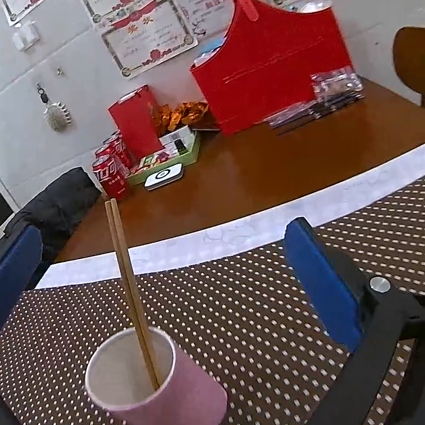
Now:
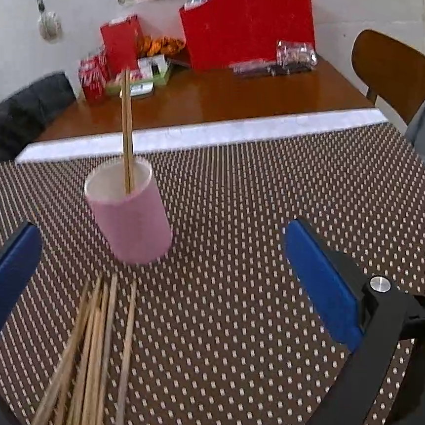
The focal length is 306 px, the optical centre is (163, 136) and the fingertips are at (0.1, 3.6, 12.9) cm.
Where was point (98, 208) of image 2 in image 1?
[118, 413]
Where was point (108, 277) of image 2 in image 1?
out of view
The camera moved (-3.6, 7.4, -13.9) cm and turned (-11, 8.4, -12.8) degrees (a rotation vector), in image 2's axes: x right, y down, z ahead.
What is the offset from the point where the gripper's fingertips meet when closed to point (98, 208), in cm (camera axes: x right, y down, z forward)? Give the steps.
In image 1: (118, 413)
Lens distortion: too large to triangulate
Depth ≈ 31.2 cm
Right of the camera ≈ -6.8 cm
Down from the camera ≈ 7.6 cm
From the fingertips = (right, down, depth) − fingertips = (-6.8, 7.6, 31.2) − (0.1, 3.6, 12.9) = (-6.9, 4.0, 18.3) cm
Is that point where the fingertips would close? no
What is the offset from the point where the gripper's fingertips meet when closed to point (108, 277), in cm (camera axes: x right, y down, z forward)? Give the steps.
In image 1: out of view, so can't triangulate
Depth ≈ 34.1 cm
Right of the camera ≈ -6.7 cm
Down from the camera ≈ 17.3 cm
From the fingertips = (right, down, depth) − fingertips = (-6.7, 17.3, 34.1) − (0.1, 3.6, 12.9) = (-6.8, 13.7, 21.2) cm
Is that point where the fingertips would close? no
